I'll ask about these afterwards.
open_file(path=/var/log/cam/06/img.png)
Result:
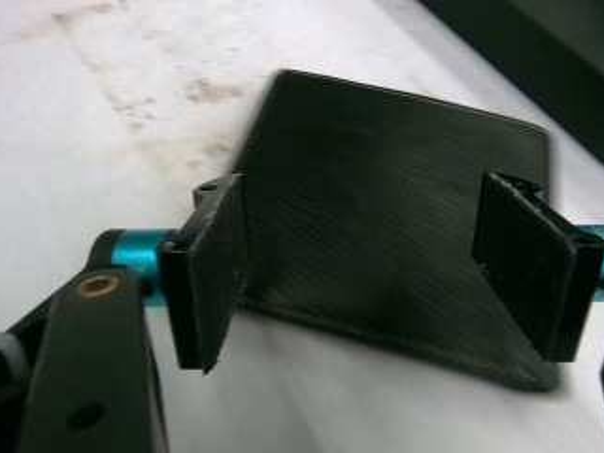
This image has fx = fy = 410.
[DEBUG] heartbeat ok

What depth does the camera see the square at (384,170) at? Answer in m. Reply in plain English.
I'd estimate 0.153 m.

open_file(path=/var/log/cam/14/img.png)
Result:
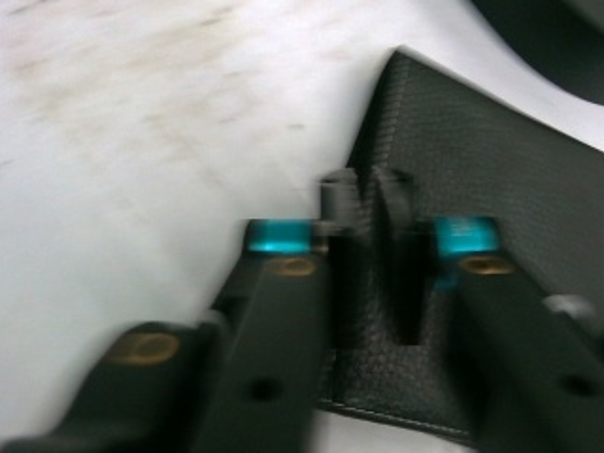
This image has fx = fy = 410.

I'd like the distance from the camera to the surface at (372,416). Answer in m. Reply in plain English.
0.095 m or so.

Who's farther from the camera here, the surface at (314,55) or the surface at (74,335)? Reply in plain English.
The farther one is the surface at (314,55).

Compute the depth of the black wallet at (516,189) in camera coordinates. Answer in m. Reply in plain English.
Depth: 0.132 m.

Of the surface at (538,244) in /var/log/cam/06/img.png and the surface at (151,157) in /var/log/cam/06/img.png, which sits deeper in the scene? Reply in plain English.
The surface at (151,157) in /var/log/cam/06/img.png sits farther back.

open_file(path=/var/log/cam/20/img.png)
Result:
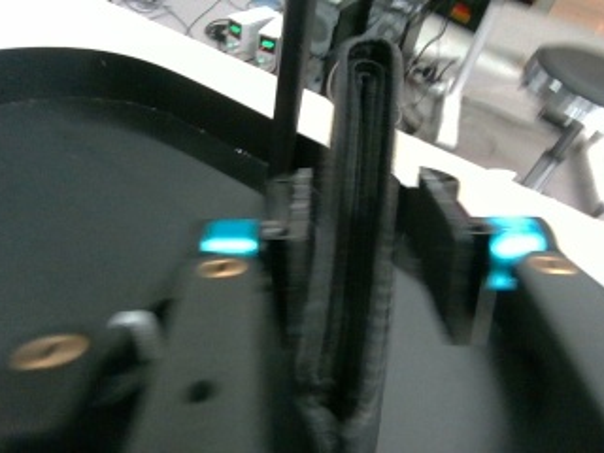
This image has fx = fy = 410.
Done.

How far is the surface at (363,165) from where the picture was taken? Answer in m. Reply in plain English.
About 0.098 m.

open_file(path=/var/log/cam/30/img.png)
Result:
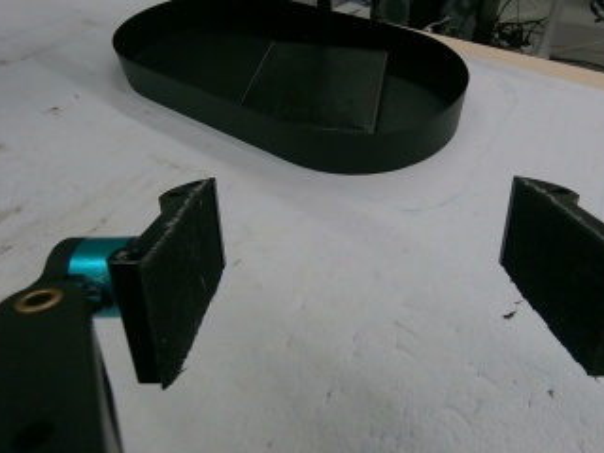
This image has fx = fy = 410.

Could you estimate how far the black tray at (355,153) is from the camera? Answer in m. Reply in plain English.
About 0.237 m.

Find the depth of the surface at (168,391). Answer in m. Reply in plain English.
Its depth is about 0.167 m.

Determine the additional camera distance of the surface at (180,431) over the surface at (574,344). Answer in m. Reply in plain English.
0.075 m more distance.

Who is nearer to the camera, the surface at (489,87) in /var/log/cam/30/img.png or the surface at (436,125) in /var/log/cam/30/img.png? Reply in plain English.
I'd say the surface at (436,125) in /var/log/cam/30/img.png.

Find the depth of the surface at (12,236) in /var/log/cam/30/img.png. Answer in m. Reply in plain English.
I'd estimate 0.234 m.

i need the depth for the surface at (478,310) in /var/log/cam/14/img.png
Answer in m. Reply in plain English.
Depth: 0.064 m.

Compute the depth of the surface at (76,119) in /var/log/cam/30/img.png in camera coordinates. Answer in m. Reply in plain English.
0.313 m from the camera.

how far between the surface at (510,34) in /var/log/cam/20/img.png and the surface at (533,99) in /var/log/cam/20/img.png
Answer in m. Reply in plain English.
About 0.512 m.

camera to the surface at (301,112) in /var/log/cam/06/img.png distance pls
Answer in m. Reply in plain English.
It's 0.164 m away.

